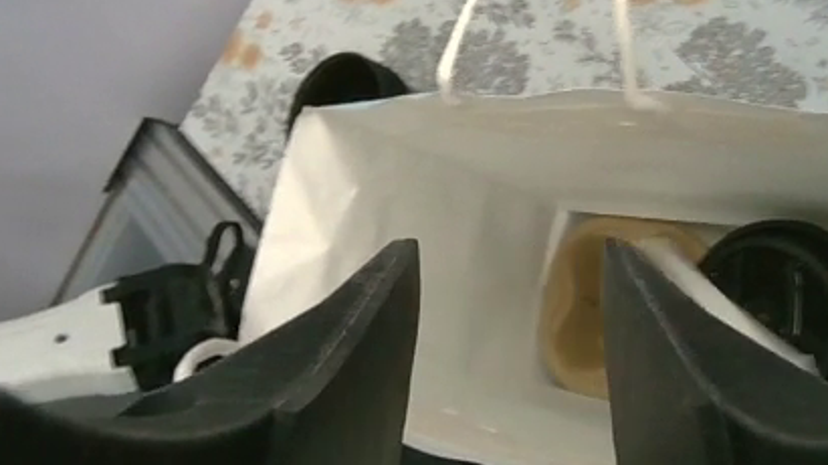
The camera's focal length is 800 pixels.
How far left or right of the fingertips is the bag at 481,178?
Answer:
1.7 cm left.
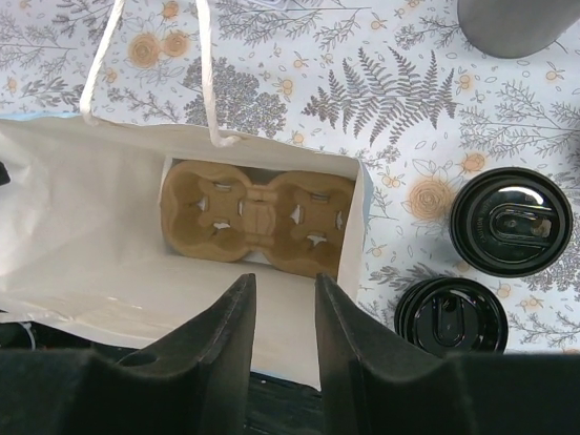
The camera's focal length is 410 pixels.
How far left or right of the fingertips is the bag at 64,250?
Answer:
15.1 cm left.
